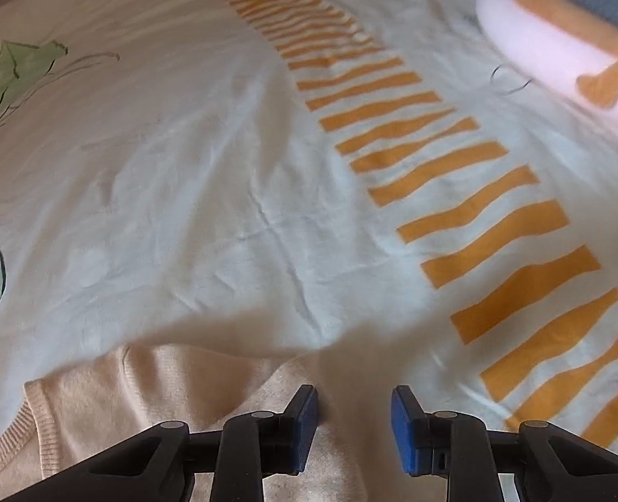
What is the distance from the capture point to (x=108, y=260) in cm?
22.9

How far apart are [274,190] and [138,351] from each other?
0.122 metres

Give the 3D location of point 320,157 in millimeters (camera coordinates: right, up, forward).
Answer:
(7, 60, 261)

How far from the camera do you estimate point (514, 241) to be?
0.194m

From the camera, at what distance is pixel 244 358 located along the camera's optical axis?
17.4 cm

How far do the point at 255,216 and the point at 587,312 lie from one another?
0.606ft

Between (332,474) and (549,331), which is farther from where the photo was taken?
(549,331)

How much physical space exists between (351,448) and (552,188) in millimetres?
185

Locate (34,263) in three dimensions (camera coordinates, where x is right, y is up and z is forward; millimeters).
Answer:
(-192, -2, 240)

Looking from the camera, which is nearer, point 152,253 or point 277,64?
point 152,253

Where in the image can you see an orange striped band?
(449, 198)

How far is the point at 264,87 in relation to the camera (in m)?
0.316

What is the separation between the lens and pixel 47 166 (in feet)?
1.020

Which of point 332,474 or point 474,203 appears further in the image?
point 474,203

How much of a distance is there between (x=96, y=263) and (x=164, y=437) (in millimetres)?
177

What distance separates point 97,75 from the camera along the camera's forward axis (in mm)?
408

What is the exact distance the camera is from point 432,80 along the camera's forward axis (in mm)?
303

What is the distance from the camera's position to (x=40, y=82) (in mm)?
461
